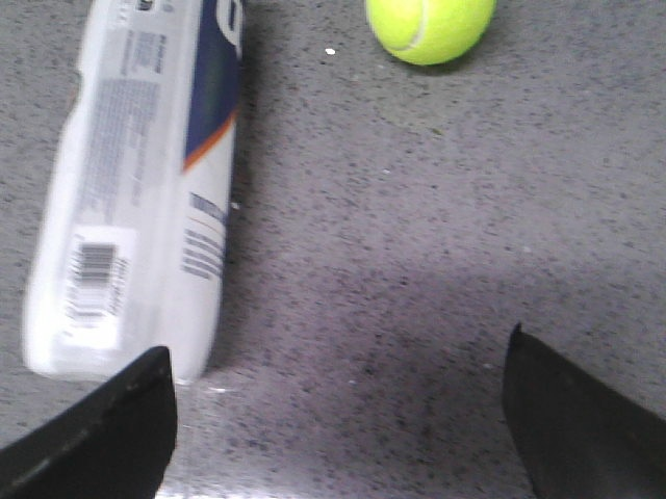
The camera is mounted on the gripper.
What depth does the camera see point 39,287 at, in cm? 19.2 cm.
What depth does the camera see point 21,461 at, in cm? 7.2 cm.
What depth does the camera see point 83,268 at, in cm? 19.0 cm.
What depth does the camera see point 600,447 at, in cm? 7.8 cm.
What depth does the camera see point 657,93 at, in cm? 28.4 cm.
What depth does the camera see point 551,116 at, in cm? 28.2 cm.
